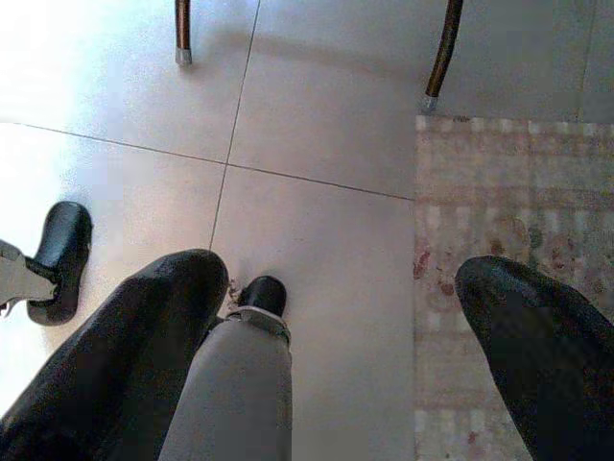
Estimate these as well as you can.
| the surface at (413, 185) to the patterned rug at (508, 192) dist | 16.5 cm |
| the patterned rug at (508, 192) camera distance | 66.4 cm |
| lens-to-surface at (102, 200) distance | 63.0 cm |
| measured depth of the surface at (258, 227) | 64.2 cm |
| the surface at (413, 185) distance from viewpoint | 66.0 cm |
